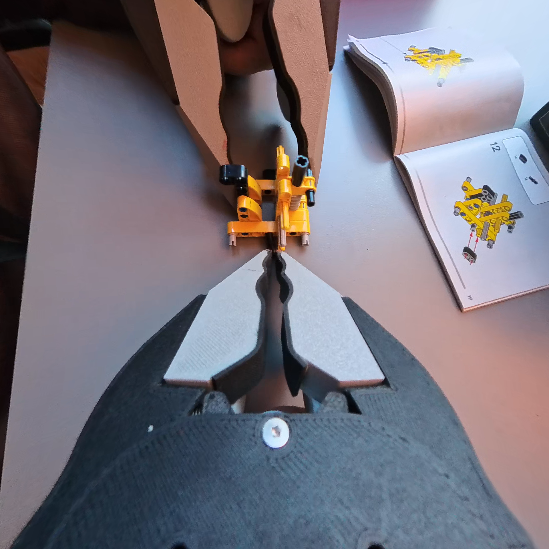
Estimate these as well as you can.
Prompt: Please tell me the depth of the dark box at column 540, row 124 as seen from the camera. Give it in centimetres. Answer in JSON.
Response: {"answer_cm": 17.7}

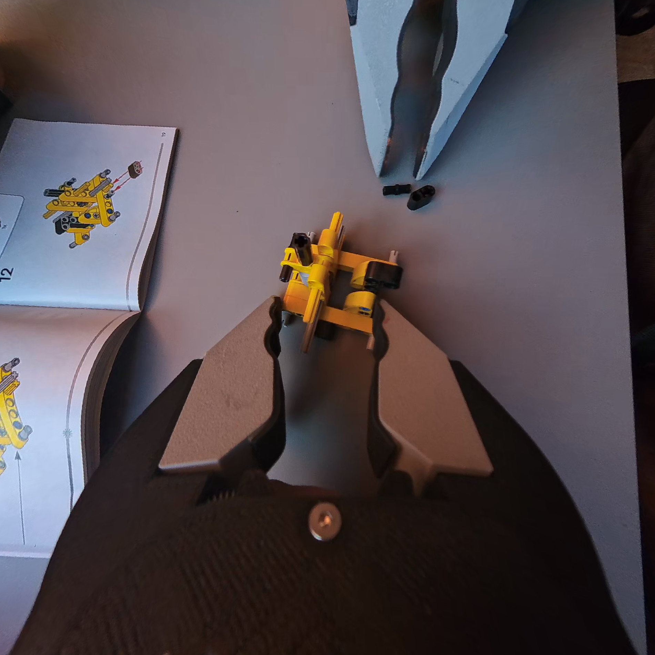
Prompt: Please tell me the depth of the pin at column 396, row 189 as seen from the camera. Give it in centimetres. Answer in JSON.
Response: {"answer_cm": 16.4}

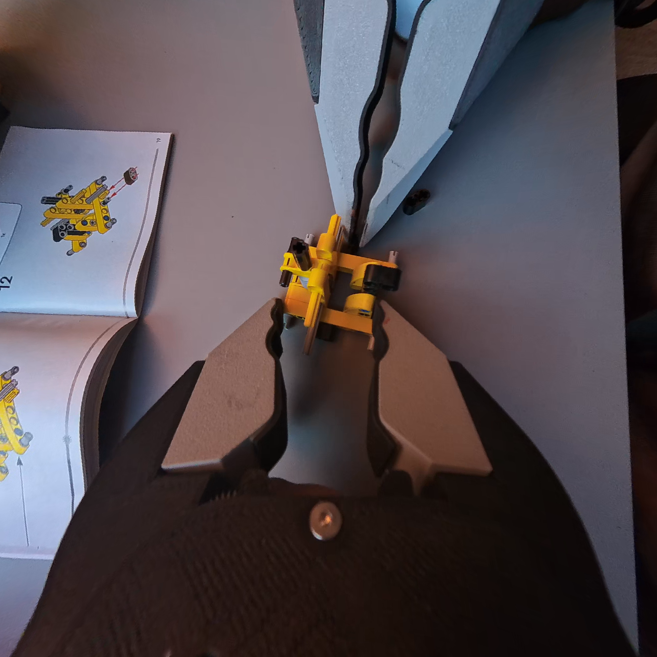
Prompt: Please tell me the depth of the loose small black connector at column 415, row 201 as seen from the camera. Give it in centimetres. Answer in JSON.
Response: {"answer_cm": 15.9}

